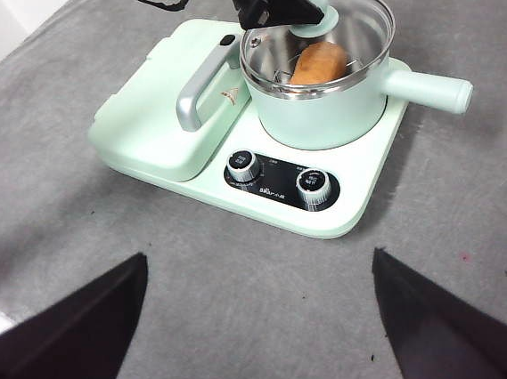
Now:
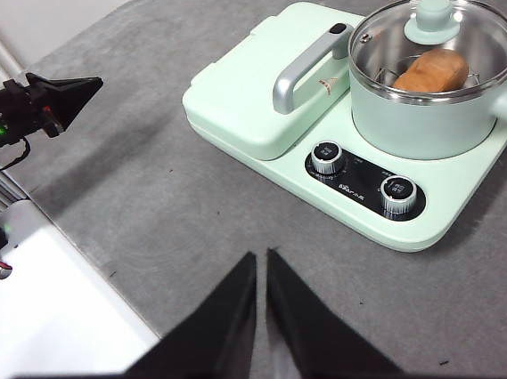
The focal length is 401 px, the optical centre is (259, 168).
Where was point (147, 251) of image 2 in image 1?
hidden
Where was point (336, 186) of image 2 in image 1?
[257, 191]
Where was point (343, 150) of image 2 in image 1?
[257, 155]
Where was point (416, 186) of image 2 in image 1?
[328, 174]
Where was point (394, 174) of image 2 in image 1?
[306, 168]
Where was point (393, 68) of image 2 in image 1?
[286, 68]
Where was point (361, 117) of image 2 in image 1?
[267, 120]
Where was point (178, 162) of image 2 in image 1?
[99, 202]
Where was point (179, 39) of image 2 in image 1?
[78, 76]
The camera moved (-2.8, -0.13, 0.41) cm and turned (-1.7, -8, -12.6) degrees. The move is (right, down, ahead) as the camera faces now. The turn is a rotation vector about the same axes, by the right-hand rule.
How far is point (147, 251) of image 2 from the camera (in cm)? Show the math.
Match in image 1: hidden, so can't triangulate
Estimated depth ≈ 49.2 cm
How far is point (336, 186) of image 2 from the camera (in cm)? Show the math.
Match in image 1: (257, 191)
Lens distortion: small
Without the rotation = (257, 191) rotated by (1.7, 8, 12.6) degrees = (309, 184)
Parallax in x = 309 - 336 = -27 px
Pixels from centre = 309 - 259 = 50 px
Depth = (focal length · move right - pixels from centre · move ahead) / parallax = (401 · (-2.8) - 50 · 0.41) / (-27) = (-1122.8 - 20.5) / (-27) = -1143.3 / (-27) = 42.3 cm
